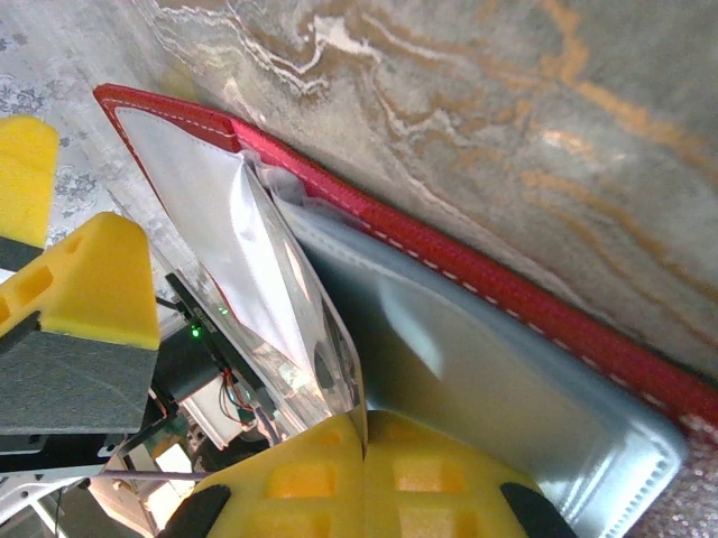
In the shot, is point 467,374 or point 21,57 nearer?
point 467,374

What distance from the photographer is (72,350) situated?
0.116 meters

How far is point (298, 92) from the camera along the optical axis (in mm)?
64

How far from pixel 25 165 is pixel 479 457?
8.63 inches

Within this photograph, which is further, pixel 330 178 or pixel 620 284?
pixel 330 178

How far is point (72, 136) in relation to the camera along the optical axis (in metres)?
0.542

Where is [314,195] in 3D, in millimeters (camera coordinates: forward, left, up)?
(75, 8, 13)

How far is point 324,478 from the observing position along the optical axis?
0.234 ft

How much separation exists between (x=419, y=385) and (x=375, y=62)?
0.052 m

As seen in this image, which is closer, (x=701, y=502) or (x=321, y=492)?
(x=701, y=502)

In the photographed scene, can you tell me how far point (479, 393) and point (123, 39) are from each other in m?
0.133

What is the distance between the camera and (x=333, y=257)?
7.2 centimetres

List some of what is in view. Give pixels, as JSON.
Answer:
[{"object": "thin glossy credit card", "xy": [294, 318]}]

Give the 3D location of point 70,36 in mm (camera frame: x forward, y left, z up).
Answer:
(183, 123, 99)

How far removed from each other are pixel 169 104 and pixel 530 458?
0.101 meters

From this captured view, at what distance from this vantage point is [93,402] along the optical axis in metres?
0.129

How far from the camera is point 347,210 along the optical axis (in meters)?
0.068

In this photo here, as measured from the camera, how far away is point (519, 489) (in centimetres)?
6.1
